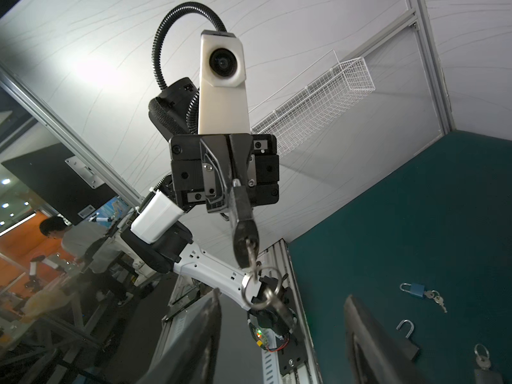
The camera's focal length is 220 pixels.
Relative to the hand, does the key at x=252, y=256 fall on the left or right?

left

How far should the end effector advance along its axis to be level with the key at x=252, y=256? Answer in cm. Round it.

about 2 centimeters

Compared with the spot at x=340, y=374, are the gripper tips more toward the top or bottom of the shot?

top

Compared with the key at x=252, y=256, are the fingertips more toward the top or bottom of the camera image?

bottom

